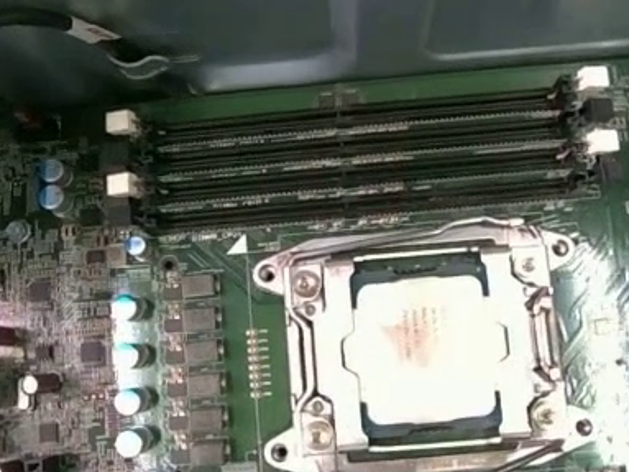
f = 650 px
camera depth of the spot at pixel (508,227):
21cm
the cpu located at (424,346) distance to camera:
20cm
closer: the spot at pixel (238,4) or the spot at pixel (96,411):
the spot at pixel (238,4)
